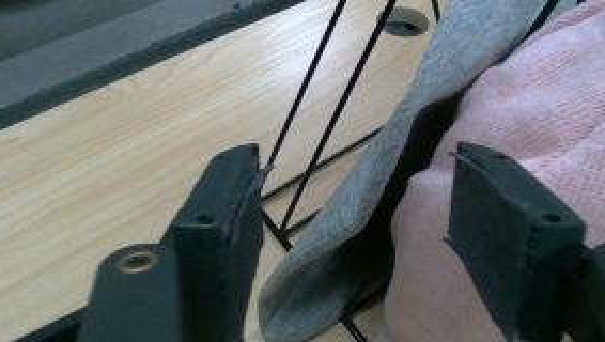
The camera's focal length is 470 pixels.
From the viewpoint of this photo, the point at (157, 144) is 34.3 cm away.
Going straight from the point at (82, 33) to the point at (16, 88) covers 26.7 cm.
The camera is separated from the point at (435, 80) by 15.2 cm.
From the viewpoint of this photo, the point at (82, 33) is 140.5 cm away.
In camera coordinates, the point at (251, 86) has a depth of 37.9 cm.
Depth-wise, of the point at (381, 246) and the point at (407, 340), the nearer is the point at (407, 340).
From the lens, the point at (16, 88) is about 125.9 cm away.
